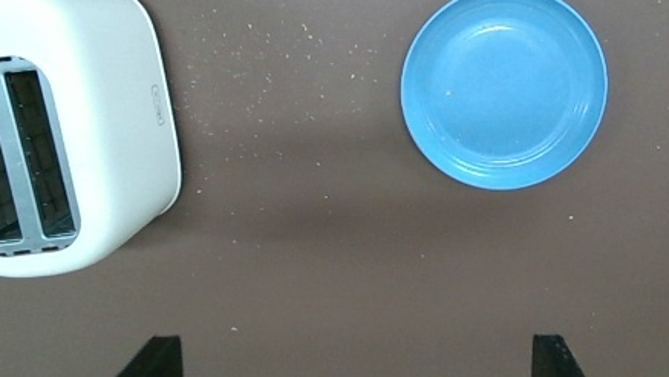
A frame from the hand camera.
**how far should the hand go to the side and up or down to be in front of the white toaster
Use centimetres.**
Left by 25.0cm; up by 6.5cm

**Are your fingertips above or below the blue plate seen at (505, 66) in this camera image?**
Below

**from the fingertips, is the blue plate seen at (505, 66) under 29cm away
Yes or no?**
No

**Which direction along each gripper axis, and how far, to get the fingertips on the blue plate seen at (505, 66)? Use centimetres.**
Right by 11.6cm; up by 8.1cm; forward by 42.5cm

